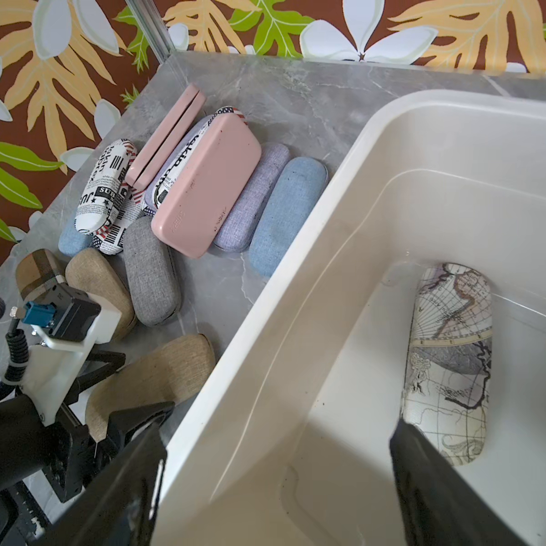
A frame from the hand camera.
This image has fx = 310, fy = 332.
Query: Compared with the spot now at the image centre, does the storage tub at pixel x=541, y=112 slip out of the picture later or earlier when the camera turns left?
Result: Earlier
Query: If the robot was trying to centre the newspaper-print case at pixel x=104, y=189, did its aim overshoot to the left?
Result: No
